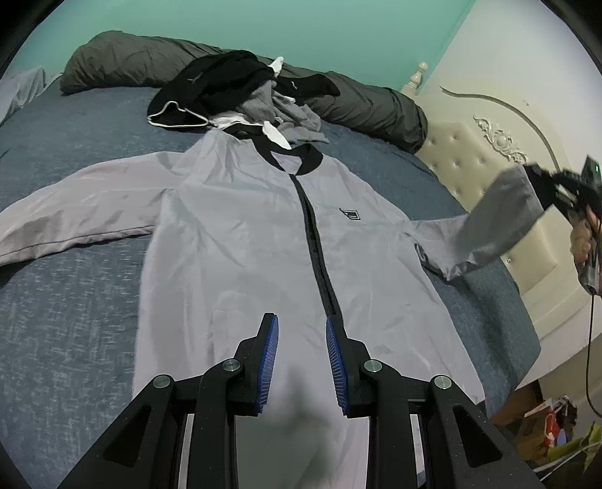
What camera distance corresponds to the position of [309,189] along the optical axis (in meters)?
0.468

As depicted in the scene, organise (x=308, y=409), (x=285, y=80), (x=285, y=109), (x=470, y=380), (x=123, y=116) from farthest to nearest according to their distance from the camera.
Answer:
(x=285, y=80) → (x=285, y=109) → (x=123, y=116) → (x=470, y=380) → (x=308, y=409)

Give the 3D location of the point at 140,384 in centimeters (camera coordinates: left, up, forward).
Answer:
(12.8, -10.9, 13.0)

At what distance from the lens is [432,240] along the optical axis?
1.505 feet

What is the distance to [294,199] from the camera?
1.354 ft

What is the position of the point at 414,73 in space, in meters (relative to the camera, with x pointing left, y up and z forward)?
(-0.681, 1.052, 1.028)

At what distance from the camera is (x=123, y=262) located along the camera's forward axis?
0.223 meters

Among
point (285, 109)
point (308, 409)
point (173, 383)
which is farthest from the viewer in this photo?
point (285, 109)

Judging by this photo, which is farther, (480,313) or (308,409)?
(480,313)

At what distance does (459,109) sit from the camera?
82.0cm

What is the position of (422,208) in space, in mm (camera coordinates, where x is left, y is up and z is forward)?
(-397, 124, 697)

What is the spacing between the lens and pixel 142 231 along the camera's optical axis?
0.253 meters

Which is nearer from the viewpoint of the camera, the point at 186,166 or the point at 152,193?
the point at 152,193

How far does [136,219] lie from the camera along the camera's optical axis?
250mm

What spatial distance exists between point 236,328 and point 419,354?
254mm

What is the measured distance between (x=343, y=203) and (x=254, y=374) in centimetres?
44.1

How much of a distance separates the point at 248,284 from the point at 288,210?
160 mm

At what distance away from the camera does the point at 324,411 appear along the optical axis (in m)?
0.187

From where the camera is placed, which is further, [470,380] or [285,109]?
[285,109]

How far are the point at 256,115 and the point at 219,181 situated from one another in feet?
1.053

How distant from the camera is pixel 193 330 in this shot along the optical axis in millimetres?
201

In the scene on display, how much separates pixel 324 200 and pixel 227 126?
0.974 ft

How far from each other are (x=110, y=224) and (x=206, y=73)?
1.611 feet
